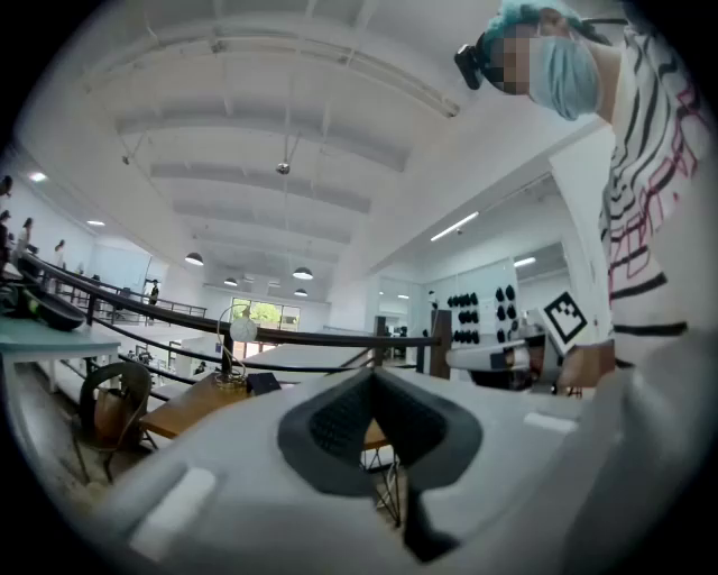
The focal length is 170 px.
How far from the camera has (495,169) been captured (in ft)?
3.414

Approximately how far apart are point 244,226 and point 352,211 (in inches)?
136.24

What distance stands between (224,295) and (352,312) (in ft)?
17.449

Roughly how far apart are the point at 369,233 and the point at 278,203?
2.532 m

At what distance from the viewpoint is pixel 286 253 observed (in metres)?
5.815

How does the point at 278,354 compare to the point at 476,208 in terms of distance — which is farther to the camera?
the point at 278,354

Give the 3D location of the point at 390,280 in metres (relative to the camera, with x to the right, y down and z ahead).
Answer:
(0.787, -0.176, 4.949)

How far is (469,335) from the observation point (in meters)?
3.357

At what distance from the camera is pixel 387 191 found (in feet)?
10.584

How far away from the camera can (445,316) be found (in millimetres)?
1661

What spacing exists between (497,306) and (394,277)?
281.7 cm

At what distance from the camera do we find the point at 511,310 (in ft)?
8.523

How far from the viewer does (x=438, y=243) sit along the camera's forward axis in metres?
4.240

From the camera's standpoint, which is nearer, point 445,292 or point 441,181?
point 441,181

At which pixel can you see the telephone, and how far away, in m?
[266, 383], 0.666 m

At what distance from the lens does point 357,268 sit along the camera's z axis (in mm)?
4250

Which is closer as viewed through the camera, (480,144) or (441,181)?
(480,144)

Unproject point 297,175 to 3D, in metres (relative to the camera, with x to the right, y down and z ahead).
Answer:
(-1.434, -2.388, 3.151)
